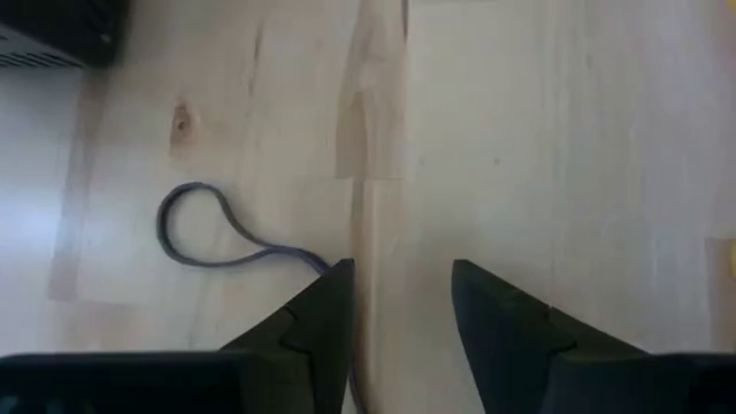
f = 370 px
Could you check which is nearer to the camera, the surface at x=614, y=383 or the surface at x=681, y=216?
surface at x=614, y=383
The surface at x=38, y=40 vs the surface at x=148, y=114: is the first one nearer the camera? Return a boolean.
True
If I'm looking through this camera, how far away is the surface at x=96, y=158? In centimeters, please. Just the number.
14.3
How much distance separates the camera from the surface at x=431, y=206? In centimeters, please. Just the number.
12.0
The surface at x=182, y=21 is how far from the camera? In centimeters, please. Just the number.
14.6
